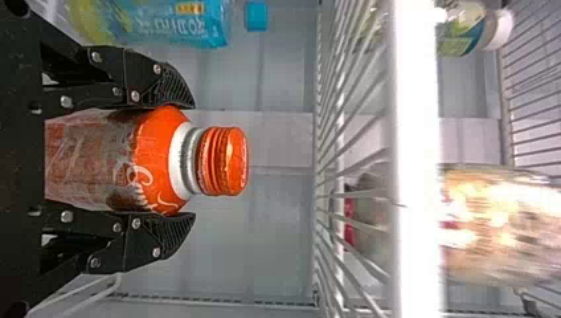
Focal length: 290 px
Is the cap seen at (x=222, y=162) wider than 1.5 centimetres in width? Answer in JSON.

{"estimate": true}

To reach the bottle seen at (x=132, y=160), does the cap seen at (x=222, y=162) need to go left or right, judging by the image? Answer in JSON.

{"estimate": "left"}

